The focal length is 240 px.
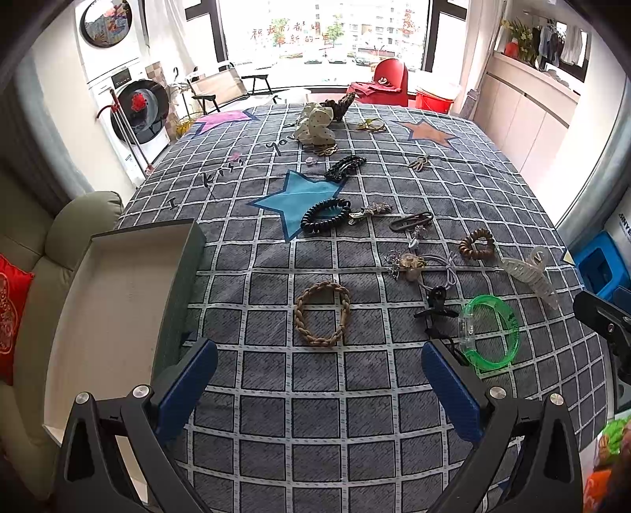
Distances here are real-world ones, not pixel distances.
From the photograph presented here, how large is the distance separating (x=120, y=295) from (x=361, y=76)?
2.324 m

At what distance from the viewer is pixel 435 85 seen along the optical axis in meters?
1.299

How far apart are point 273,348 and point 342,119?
18.18 inches

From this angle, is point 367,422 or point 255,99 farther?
point 255,99

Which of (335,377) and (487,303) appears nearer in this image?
(335,377)

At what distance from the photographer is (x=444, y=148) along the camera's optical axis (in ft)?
1.244

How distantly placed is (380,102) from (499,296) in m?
1.608

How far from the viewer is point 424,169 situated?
336 mm

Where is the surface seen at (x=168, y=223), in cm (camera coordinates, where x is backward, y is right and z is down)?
(-23.5, -16.8, -5.3)

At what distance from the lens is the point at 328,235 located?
0.853 ft

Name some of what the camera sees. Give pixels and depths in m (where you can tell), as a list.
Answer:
- grid-patterned tablecloth (316, 414): 0.167 m
- braided tan bracelet (322, 314)

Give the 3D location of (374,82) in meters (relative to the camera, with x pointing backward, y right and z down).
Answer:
(-1.420, 0.427, -1.435)

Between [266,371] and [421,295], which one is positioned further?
[421,295]

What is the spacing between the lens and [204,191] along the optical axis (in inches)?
12.56

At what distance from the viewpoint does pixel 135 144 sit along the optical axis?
86.9 centimetres

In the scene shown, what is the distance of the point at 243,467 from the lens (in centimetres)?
14.0

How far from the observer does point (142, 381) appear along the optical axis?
171 millimetres

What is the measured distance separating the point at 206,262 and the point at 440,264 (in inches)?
9.93
